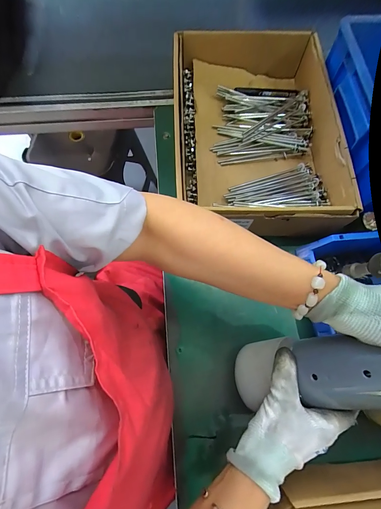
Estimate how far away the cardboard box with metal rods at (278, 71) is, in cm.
47.6
